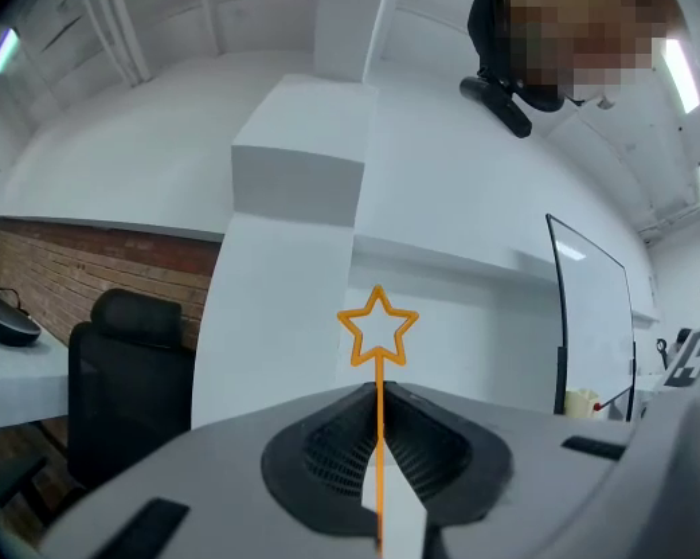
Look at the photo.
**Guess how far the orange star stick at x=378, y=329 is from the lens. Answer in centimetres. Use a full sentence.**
Measured from the camera, the orange star stick at x=378, y=329 is 73.7 centimetres away.

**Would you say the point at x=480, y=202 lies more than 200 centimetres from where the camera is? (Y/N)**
N

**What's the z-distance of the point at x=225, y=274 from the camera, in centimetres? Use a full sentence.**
Along the camera's viewing axis, the point at x=225, y=274 is 55.6 centimetres out.

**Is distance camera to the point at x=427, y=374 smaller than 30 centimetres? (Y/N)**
N

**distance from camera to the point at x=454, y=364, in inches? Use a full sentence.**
Relative to the camera, the point at x=454, y=364 sits at a depth of 28.8 inches.

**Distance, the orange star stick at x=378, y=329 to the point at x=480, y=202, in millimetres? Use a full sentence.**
Measured in 3D, the distance from the orange star stick at x=378, y=329 to the point at x=480, y=202 is 730 millimetres.

